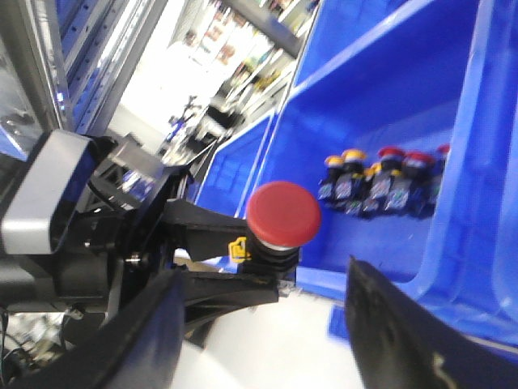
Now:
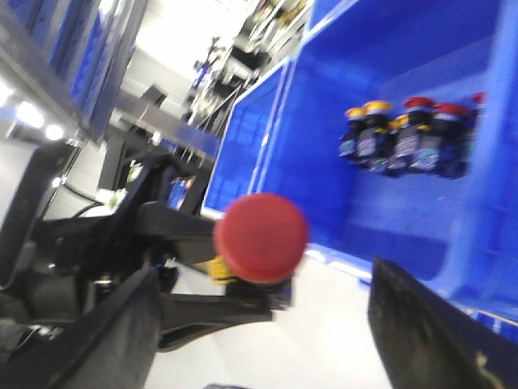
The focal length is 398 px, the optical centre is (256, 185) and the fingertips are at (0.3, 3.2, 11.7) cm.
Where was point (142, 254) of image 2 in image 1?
[162, 246]
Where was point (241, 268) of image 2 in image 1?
[266, 234]
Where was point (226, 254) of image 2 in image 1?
[253, 224]
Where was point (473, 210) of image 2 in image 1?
[443, 220]
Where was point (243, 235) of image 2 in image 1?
[268, 208]
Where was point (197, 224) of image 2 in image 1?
[215, 218]
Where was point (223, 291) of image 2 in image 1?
[238, 269]
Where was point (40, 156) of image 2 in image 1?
[91, 147]
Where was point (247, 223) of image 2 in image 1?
[272, 200]
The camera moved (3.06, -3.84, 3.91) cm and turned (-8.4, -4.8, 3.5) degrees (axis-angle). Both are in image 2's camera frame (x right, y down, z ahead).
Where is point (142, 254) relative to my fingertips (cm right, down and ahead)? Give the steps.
Same point in image 1: (162, 246)
Lens distortion: small
With the camera's turn undone = (162, 246) rotated by (8.4, 4.8, -3.5) degrees = (200, 191)
Shift in y = 191 − 254 = -63 px
Pixels from centre = 191 − 185 = 6 px
Depth = (focal length × move down − pixels from centre × move ahead) / shift = (398 × (-3.84) − 6 × 3.91) / (-63) = (-1528.32 − 23.46) / (-63) = -1551.78 / (-63) = 24.6 cm
Right of the camera = (x − centre x) × depth / focal length = (142 − 256) × 24.6 / 398 = -7.0 cm
Down from the camera = (y − centre y) × depth / focal length = (254 − 185) × 24.6 / 398 = 4.3 cm
From the fingertips = (right, down, depth) − fingertips = (-7.0, 4.3, 24.6) − (0.3, 3.2, 11.7) = (-7.3, 1.1, 12.9) cm
Between the fingers? no
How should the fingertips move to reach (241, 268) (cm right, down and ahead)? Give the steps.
Same point in image 1: (266, 234)
Lens distortion: small
With the camera's turn undone = (266, 234) rotated by (8.4, 4.8, -3.5) degrees = (301, 174)
Shift in y = 174 − 268 = -94 px
Pixels from centre = 174 − 185 = -11 px
Depth = (focal length × move down − pixels from centre × move ahead) / shift = (398 × (-3.84) − (-11) × 3.91) / (-94) = (-1528.32 − (-43.01)) / (-94) = -1485.31 / (-94) = 15.8 cm
Right of the camera = (x − centre x) × depth / focal length = (241 − 256) × 15.8 / 398 = -0.6 cm
Down from the camera = (y − centre y) × depth / focal length = (268 − 185) × 15.8 / 398 = 3.3 cm
From the fingertips = (right, down, depth) − fingertips = (-0.6, 3.3, 15.8) − (0.3, 3.2, 11.7) = (-0.9, 0.1, 4.1) cm
Between the fingers? no
